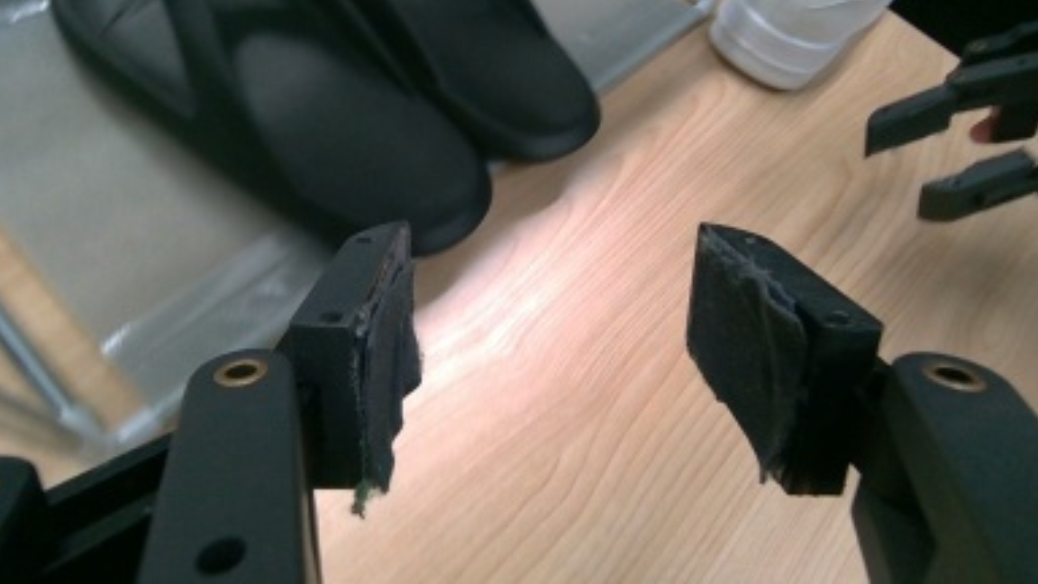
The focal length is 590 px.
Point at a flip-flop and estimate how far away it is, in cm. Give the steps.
Pixel: (358, 158)
Opposite edges: (210, 161), (346, 0)
Size in the image = sqrt((346 - 210)**2 + (161 - 0)**2) = 211 px
Actual size ~ 10.6 cm
Depth = focal length * actual size / size in the image = 590 * 10.6 / 211 = 29.6 cm
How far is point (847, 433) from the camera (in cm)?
7.4
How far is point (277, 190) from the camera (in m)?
0.262
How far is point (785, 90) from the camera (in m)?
0.415
